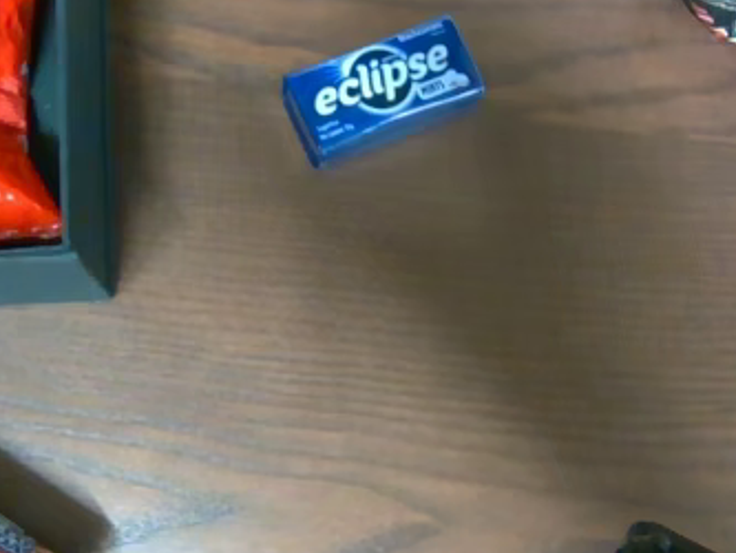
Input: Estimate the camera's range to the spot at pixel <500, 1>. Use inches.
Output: 13.8 in
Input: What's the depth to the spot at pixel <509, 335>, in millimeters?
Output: 316 mm
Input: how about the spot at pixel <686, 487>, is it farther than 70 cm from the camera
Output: No
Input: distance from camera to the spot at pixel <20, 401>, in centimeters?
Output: 26.7 cm
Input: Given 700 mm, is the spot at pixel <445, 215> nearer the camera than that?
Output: Yes
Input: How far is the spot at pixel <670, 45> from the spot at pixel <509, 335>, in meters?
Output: 0.162 m
